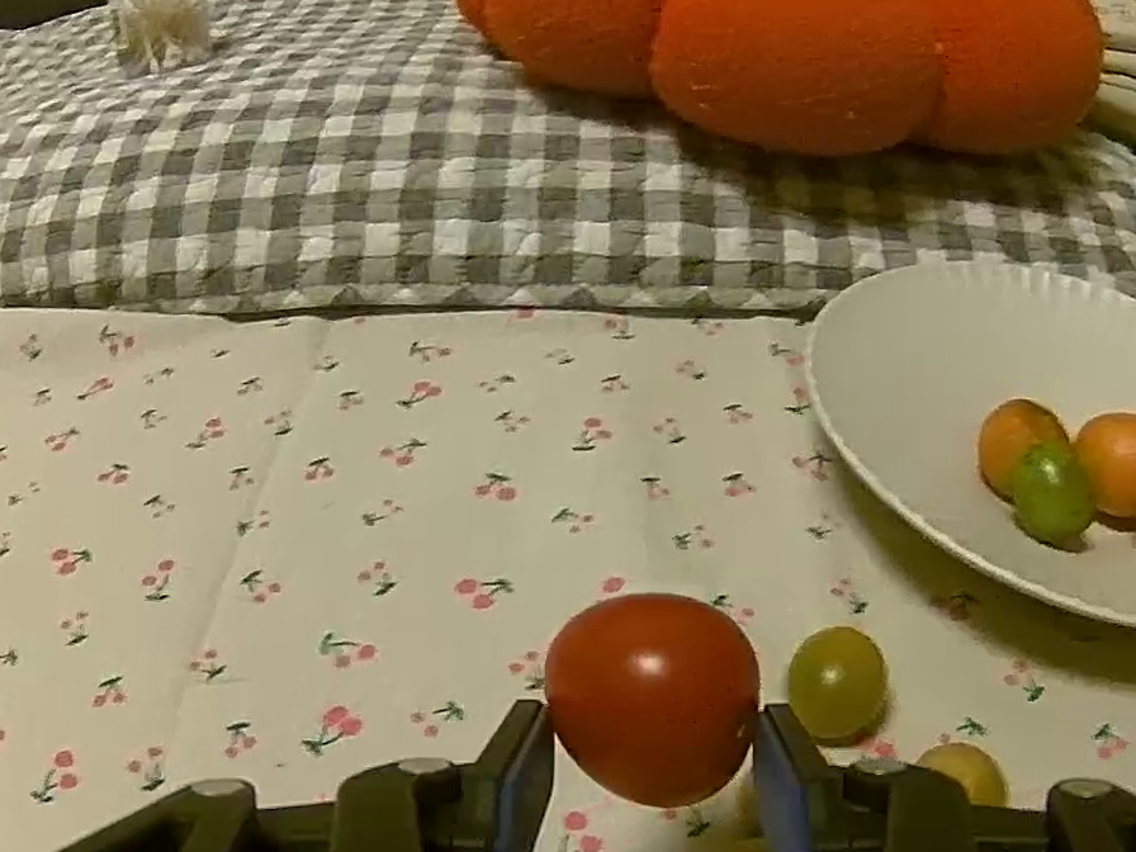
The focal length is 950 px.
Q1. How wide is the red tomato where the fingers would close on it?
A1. 3.3cm.

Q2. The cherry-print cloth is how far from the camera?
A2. 29.6cm.

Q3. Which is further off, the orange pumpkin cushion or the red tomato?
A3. The orange pumpkin cushion.

